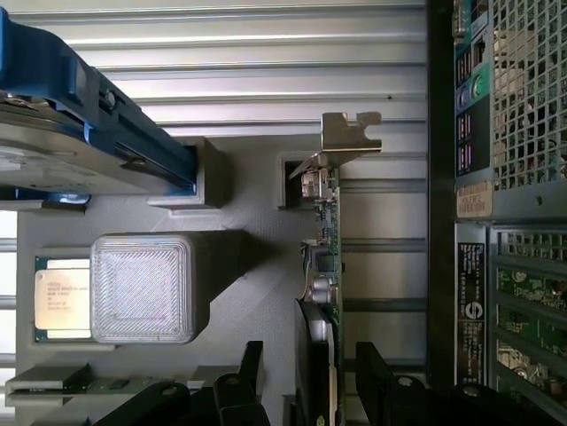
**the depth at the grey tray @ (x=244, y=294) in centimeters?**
22.7 cm, roughly.

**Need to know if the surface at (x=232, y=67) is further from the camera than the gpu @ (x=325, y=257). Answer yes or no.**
Yes

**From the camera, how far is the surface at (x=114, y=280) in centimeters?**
About 8.9 cm from the camera.

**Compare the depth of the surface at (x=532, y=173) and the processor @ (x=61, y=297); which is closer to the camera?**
Should be the surface at (x=532, y=173).

